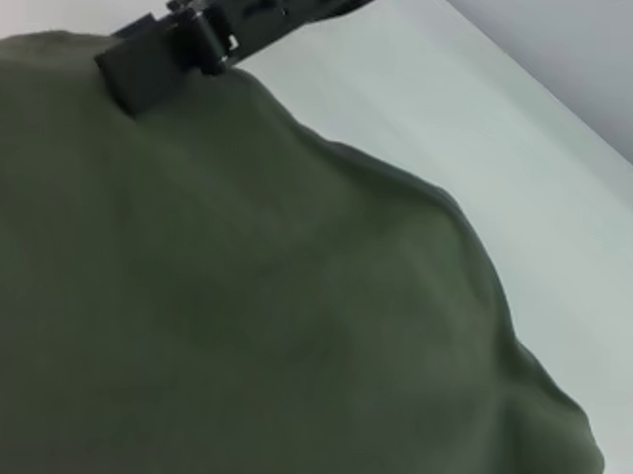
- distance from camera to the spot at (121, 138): 29.6 centimeters.
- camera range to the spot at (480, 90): 62.8 centimeters.
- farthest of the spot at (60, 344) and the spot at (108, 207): The spot at (108, 207).
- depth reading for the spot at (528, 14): 71.1 centimeters.
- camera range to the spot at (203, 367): 25.7 centimeters.
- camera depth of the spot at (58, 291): 25.2 centimeters.
